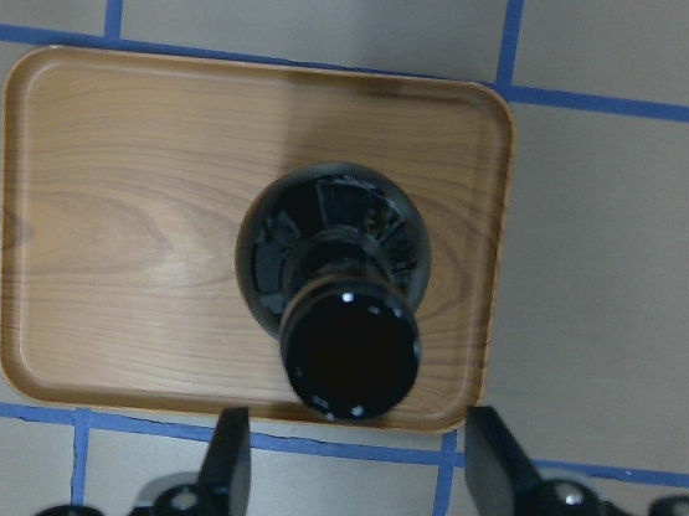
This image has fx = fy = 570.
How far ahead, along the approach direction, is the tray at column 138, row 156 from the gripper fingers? about 205 millimeters
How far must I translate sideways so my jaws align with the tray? 120 millimeters left
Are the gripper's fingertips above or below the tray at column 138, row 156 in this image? below
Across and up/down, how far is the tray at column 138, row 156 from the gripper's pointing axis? 120 millimeters left, 82 millimeters up
